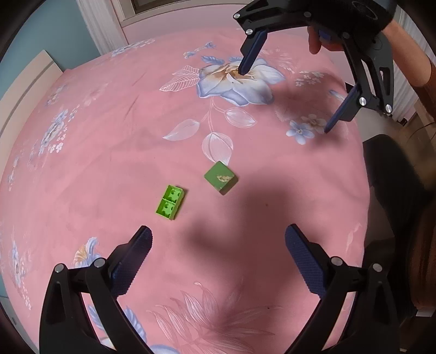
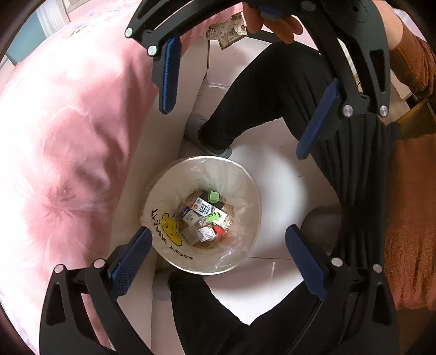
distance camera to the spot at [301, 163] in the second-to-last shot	20.6 centimeters
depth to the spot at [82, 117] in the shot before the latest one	34.6 centimeters
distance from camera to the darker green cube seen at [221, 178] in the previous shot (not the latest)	20.4 centimeters
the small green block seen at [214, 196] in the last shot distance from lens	54.5 centimeters
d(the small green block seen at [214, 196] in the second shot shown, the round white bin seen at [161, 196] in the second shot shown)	21.5 centimeters
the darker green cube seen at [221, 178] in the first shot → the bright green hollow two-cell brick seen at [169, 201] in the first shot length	7.2 centimeters
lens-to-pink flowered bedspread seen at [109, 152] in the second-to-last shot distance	27.0 centimeters
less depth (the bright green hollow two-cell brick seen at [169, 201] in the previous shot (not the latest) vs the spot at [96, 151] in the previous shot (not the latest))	The bright green hollow two-cell brick seen at [169, 201] in the previous shot (not the latest)
